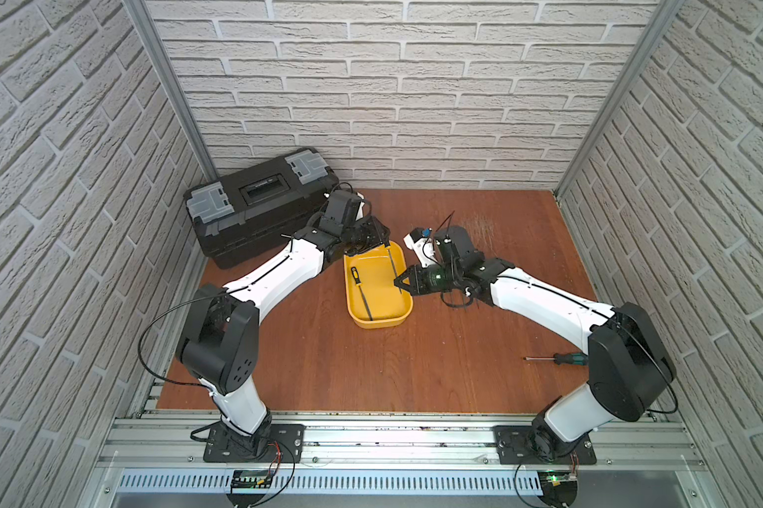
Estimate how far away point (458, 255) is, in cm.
68.4
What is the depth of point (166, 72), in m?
0.921
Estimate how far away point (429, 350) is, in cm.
89.0
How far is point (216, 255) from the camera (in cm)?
94.0
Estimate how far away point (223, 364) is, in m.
0.469
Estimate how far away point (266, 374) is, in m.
0.850
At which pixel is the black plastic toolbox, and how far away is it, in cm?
(251, 215), 94.1 cm
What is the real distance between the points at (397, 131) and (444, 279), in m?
0.542
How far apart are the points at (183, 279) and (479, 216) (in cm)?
93.0
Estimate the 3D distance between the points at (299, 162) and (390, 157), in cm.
30.0
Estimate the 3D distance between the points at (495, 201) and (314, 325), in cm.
71.7
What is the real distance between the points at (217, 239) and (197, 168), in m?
0.358
